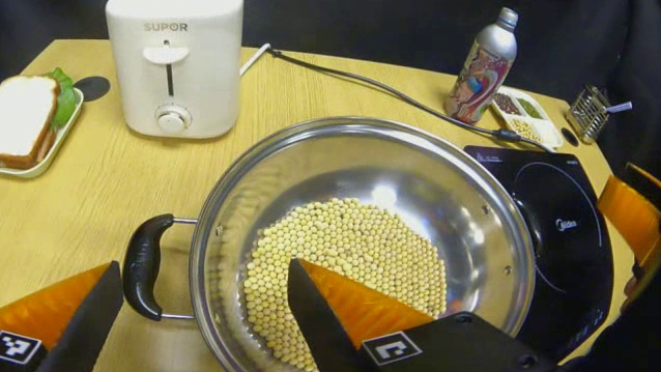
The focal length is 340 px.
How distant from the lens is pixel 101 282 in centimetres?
11.0

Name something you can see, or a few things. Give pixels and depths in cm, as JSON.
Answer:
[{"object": "black pot handle", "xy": [140, 266], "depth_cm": 15.3}, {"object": "toaster", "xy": [175, 48], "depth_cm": 21.0}, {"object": "sandwich tray", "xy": [15, 123], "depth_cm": 19.8}, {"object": "steel pot", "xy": [362, 260], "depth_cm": 27.6}, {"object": "wooden table", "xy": [40, 208], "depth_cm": 20.2}]

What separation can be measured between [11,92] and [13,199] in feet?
0.46

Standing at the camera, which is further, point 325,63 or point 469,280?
point 325,63

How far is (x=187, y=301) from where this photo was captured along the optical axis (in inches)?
8.35

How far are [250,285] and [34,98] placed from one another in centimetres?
29.3

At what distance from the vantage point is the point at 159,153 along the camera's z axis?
0.919ft

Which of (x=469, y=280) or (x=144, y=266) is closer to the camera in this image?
(x=144, y=266)

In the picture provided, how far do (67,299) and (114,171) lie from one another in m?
0.20

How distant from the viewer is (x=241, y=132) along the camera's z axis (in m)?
0.33

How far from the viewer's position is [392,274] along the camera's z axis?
277 mm

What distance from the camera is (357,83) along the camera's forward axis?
45.2 centimetres

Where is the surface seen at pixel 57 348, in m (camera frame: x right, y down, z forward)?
(-0.072, 0.062, 0.063)

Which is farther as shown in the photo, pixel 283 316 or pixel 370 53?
pixel 370 53

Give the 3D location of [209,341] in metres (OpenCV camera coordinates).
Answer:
(-0.049, 0.088, 0.138)

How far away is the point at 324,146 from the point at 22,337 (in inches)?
9.70

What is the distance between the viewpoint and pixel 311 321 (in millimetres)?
130

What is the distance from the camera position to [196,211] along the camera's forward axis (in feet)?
0.85
